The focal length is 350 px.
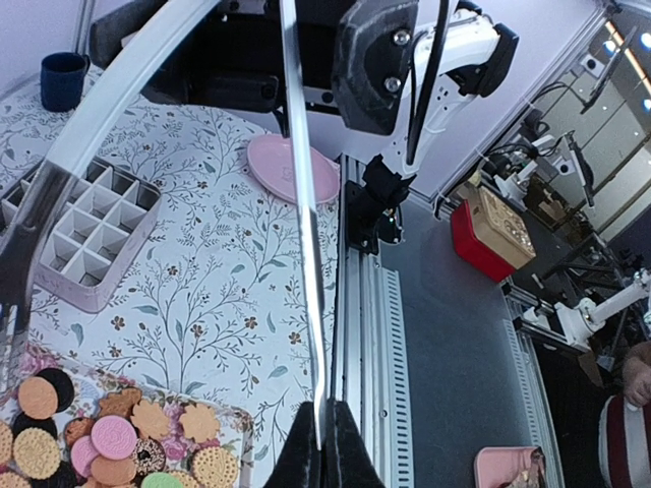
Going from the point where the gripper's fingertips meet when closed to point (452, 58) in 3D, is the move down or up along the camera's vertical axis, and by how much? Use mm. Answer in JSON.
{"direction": "up", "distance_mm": 249}

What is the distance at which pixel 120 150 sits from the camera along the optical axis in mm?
498

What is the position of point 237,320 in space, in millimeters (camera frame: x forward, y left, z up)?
(425, 109, -104)

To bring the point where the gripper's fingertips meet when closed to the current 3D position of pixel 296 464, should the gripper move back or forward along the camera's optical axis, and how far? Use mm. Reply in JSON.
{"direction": "back", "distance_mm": 32}

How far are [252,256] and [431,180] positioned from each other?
0.587m

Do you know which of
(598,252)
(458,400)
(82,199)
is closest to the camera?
(82,199)

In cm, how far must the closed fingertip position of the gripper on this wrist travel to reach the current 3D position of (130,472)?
26.5

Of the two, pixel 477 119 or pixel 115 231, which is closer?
pixel 115 231

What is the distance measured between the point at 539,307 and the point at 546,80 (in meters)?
0.610

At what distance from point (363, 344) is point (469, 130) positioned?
592mm

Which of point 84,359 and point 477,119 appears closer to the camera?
point 84,359

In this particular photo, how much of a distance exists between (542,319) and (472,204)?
38.8cm

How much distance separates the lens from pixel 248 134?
2.313 ft

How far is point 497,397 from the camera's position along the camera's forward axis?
0.563 m

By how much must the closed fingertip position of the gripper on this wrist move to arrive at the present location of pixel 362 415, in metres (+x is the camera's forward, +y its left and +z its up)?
(0.326, -0.053, -0.182)

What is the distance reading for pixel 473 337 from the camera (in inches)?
25.32

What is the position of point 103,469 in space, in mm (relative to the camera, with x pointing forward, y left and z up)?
(217, 194, -203)

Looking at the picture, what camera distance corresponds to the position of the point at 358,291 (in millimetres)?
566

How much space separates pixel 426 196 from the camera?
3.046 feet

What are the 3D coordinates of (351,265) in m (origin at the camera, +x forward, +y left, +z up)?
(0.599, -0.050, -0.046)

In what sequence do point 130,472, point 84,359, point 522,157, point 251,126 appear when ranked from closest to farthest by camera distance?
point 130,472
point 84,359
point 251,126
point 522,157

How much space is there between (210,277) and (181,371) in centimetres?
13.9

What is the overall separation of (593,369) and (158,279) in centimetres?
251.2

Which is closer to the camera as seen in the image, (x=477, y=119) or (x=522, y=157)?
(x=477, y=119)

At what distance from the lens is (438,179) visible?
890 millimetres

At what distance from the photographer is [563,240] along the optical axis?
14.321ft

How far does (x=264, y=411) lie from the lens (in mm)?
364
